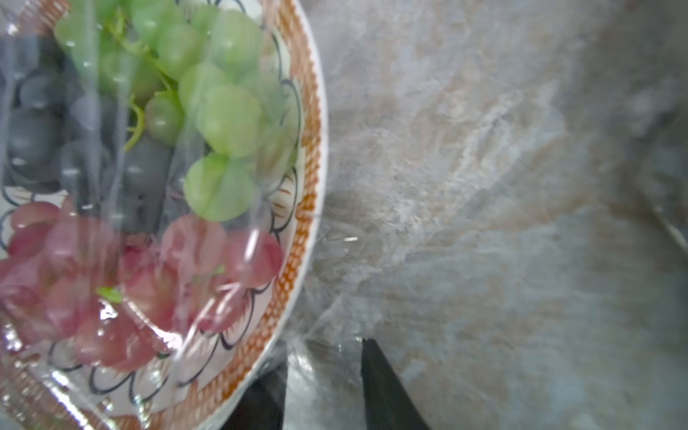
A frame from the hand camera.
is the plastic wrap at x=163, y=129 on the right or left of the robot hand in this shot?
A. right
B. left
Answer:
B
Which is it in the photo: is the plastic wrap at x=163, y=129 to the left or to the right of the bowl at x=53, y=391?
A. left
B. right
Answer:
B
